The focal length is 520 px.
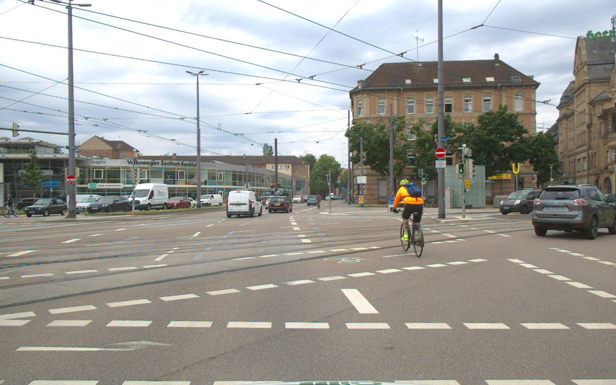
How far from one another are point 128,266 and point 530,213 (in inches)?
503

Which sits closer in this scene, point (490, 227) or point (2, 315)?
point (2, 315)

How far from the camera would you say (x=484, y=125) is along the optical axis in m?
60.9

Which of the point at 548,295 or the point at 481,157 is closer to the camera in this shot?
the point at 548,295

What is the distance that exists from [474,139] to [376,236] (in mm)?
49584

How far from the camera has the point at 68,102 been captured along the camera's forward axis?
34.0 meters

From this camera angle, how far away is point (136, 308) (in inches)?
260

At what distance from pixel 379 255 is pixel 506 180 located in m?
63.6

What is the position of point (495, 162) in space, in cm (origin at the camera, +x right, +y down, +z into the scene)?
(2290, -323, 6496)

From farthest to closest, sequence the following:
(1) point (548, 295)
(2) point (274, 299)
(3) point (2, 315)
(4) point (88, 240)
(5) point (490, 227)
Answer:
1. (5) point (490, 227)
2. (4) point (88, 240)
3. (1) point (548, 295)
4. (2) point (274, 299)
5. (3) point (2, 315)

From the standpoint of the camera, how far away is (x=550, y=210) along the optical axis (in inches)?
653

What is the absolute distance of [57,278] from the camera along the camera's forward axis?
895 centimetres

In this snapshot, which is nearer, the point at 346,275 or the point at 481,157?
the point at 346,275

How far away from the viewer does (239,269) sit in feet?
32.4

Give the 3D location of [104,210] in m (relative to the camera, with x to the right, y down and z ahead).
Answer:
(-16.12, 1.59, 39.92)

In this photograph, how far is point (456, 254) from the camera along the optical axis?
12.2 metres

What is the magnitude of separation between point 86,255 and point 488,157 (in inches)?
2327

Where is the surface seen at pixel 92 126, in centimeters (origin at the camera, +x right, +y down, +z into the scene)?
(-1474, -399, 3461)

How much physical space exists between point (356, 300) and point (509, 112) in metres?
69.6

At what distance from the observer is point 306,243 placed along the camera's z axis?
15059 millimetres

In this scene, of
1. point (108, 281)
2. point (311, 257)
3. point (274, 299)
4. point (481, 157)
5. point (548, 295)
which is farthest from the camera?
point (481, 157)

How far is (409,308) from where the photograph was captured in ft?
22.5

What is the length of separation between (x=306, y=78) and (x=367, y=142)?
45.8m
